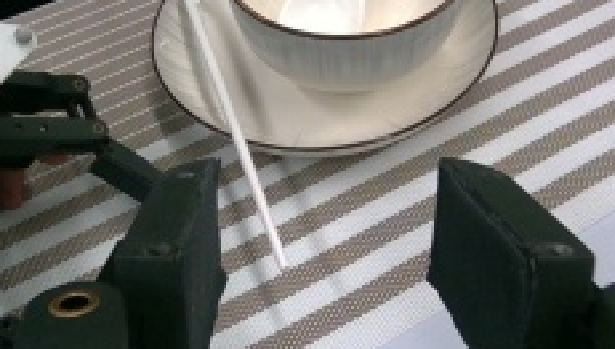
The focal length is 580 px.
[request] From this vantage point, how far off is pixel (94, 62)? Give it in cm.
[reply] 34.5 cm
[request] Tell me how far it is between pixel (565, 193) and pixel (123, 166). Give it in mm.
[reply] 200 mm
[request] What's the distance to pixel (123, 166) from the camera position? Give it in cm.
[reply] 25.6 cm
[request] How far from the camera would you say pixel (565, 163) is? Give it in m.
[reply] 0.278 m
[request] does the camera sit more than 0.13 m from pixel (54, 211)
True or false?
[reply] true
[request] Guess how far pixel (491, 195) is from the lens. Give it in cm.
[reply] 8.9 cm
